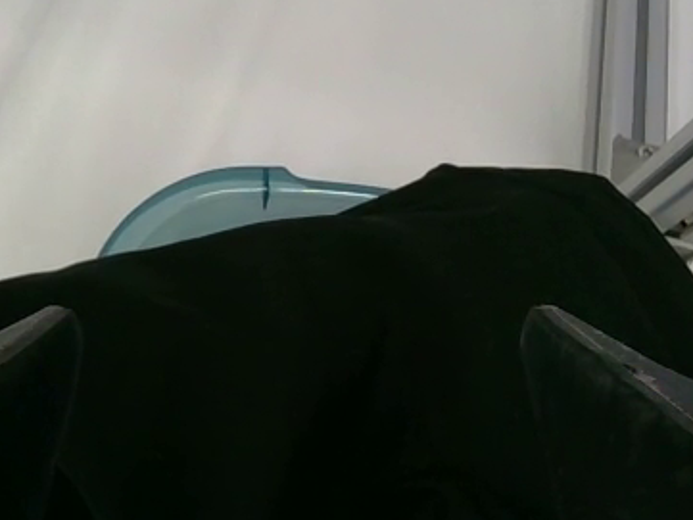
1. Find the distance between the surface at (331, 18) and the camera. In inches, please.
20
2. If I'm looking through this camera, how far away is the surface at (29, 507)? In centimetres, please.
12
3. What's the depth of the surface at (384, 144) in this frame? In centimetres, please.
48
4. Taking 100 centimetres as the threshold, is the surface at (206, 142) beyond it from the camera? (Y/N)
N
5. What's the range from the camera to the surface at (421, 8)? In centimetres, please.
53
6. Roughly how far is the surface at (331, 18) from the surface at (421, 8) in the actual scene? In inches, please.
3
